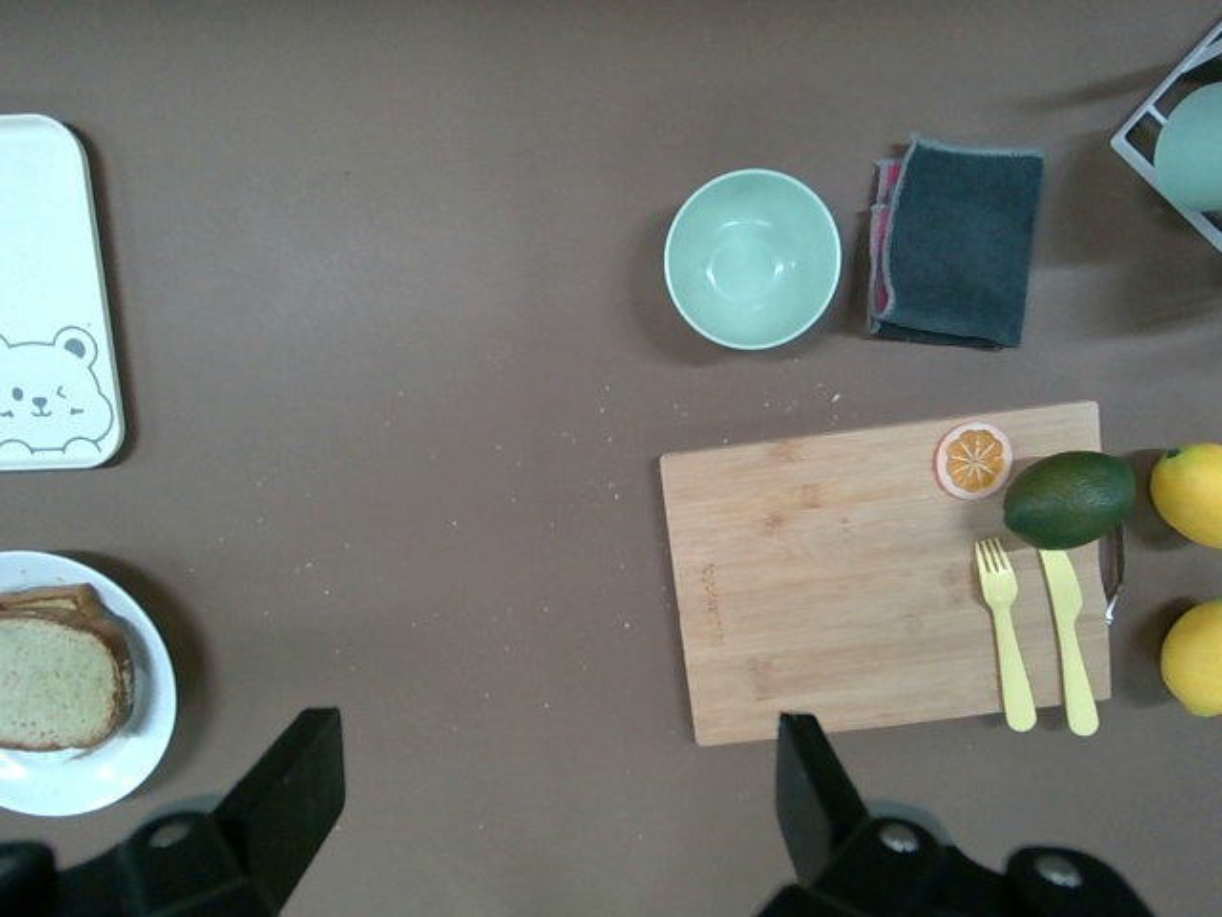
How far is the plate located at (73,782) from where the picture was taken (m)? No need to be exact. I'd say 0.61 metres.
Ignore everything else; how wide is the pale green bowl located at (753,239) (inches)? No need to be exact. 5 inches or so.
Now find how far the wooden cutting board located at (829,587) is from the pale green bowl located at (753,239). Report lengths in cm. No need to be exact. Approximately 27 centimetres.
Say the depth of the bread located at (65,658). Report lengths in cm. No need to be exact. About 56 centimetres.
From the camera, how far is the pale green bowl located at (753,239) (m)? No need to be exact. 0.53 metres, roughly.
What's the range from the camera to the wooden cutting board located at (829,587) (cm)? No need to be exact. Around 57 centimetres.
